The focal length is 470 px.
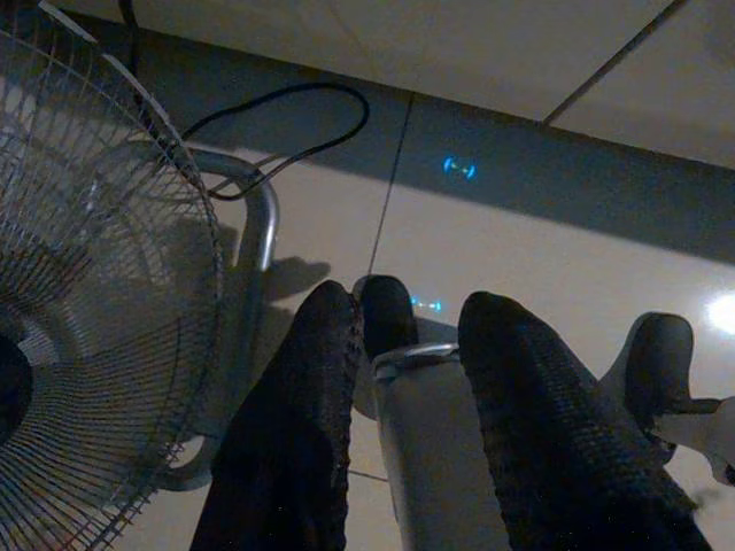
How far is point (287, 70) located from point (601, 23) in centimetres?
35.6

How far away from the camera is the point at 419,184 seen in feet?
1.889

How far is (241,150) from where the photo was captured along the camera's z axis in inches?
22.12

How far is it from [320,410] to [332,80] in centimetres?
55.7

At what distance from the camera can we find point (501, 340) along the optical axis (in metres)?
0.080

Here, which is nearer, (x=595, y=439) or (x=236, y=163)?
(x=595, y=439)

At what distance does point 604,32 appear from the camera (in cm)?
33.7

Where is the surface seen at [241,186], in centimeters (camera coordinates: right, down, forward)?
(-15.7, -11.4, 55.5)

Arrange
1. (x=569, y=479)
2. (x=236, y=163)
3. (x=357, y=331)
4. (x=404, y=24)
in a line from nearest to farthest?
1. (x=569, y=479)
2. (x=357, y=331)
3. (x=404, y=24)
4. (x=236, y=163)

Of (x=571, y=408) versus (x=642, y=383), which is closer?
(x=571, y=408)

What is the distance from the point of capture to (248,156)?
562 mm

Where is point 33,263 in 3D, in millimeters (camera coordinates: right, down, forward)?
(-281, -15, 381)

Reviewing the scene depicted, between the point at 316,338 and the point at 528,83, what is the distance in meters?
0.453

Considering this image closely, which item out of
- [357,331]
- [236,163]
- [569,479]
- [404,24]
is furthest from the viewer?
[236,163]

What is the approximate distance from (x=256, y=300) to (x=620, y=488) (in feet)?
1.766

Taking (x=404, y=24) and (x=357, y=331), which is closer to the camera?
(x=357, y=331)

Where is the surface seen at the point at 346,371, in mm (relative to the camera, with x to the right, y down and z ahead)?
(-4, 15, 75)

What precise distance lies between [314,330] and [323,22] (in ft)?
1.393

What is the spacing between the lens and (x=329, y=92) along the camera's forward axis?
559 mm

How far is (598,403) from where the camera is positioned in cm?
6.4

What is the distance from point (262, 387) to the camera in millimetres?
68

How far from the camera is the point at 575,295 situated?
57.2cm
